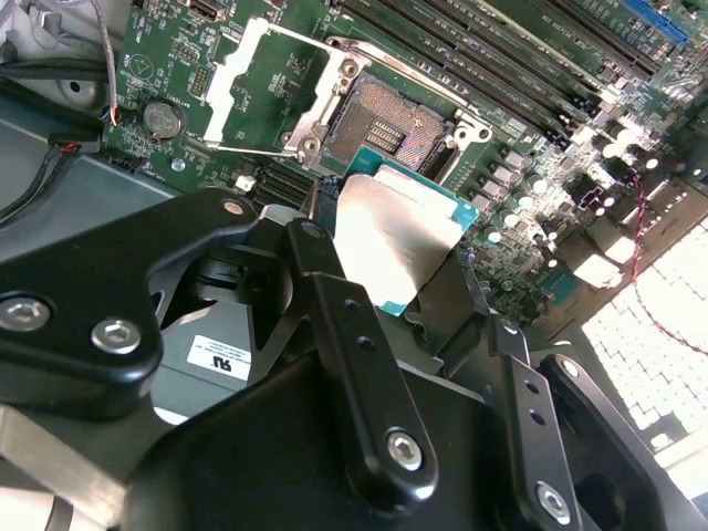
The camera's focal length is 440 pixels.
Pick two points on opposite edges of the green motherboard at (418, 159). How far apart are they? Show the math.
Real size ≈ 30.5 cm
Opposite edges: (112, 159), (645, 159)
Size in the image = 645 − 112 = 533 px
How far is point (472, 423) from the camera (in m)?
0.085
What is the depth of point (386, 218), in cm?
14.4
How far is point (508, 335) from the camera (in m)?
0.117
